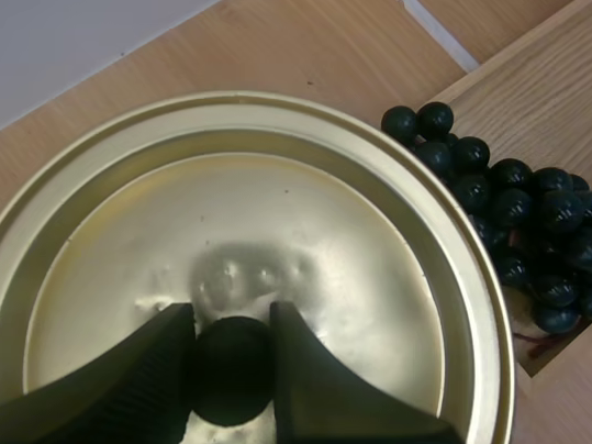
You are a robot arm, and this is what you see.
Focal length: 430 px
**Question:** Can you tell if the spot at (580, 40) is more than 230 millimetres away from the camera?
A. Yes B. No
**Answer:** A

**Question:** Pick the farther one: the spot at (515, 155) or the spot at (113, 296).
A. the spot at (113, 296) B. the spot at (515, 155)
**Answer:** B

**Question:** Work out whether the spot at (406, 246) or the spot at (562, 377) is the more distant one.
A. the spot at (562, 377) B. the spot at (406, 246)
**Answer:** A

**Question:** Tell me: the spot at (325, 44) or the spot at (45, 304), which is nearer the camera?
A. the spot at (325, 44) B. the spot at (45, 304)
**Answer:** B

**Question:** Kindly provide the distance between the spot at (113, 296) and the spot at (406, 246).
A. 56 millimetres B. 101 millimetres C. 181 millimetres
**Answer:** B

